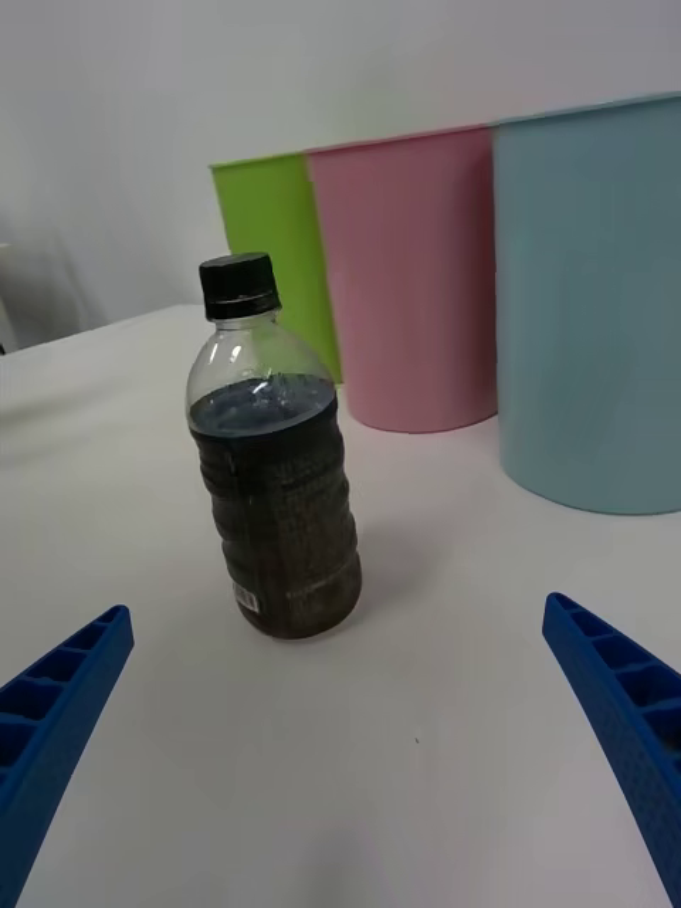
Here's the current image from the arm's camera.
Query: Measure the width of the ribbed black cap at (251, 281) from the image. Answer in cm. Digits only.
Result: 2.8
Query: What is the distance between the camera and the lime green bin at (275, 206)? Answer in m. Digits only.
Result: 0.497
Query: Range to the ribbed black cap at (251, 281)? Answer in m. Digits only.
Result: 0.221
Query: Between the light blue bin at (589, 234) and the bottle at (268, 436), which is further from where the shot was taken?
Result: light blue bin
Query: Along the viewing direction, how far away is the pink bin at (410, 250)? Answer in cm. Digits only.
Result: 39.4
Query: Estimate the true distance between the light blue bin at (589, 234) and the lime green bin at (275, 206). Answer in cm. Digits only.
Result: 30.8
